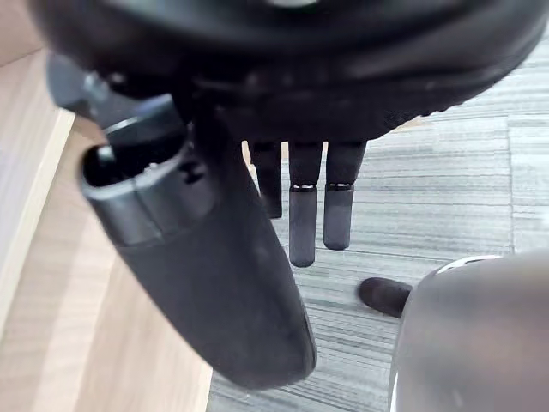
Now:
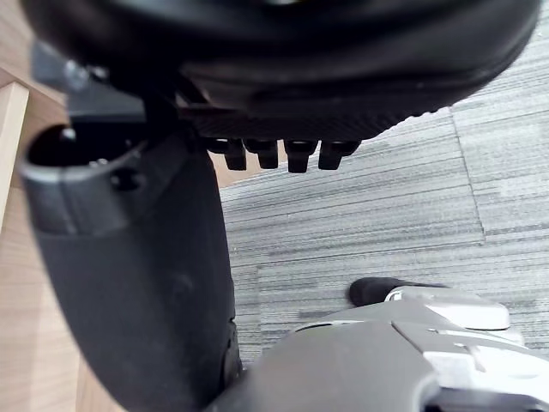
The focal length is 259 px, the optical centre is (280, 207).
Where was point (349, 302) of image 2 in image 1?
[358, 298]
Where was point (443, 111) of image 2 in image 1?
[500, 123]
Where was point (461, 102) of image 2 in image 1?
[519, 117]
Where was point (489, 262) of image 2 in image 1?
hidden
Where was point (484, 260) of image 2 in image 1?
hidden
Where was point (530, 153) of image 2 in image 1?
out of view
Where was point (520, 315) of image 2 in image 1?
hidden
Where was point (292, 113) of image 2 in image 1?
on the gripper
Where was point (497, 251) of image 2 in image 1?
hidden
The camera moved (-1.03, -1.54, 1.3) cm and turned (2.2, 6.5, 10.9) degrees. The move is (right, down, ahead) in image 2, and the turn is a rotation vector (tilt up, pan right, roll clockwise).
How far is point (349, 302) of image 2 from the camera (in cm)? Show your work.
Same point in image 1: (358, 298)
Lens distortion: small
Corrected for the turn = (358, 298) rotated by (-2.2, -6.5, -10.9) degrees = (344, 293)
Parallax in y = 293 - 302 = -9 px, too small to triangulate
Depth by eye ≈ 56.1 cm
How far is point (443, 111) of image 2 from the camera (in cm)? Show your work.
Same point in image 1: (500, 123)
Lens distortion: small
Corrected for the turn = (500, 123) rotated by (-2.2, -6.5, -10.9) degrees = (435, 106)
Parallax in x = 435 - 443 = -8 px, too small to triangulate
Depth by eye ≈ 59.3 cm
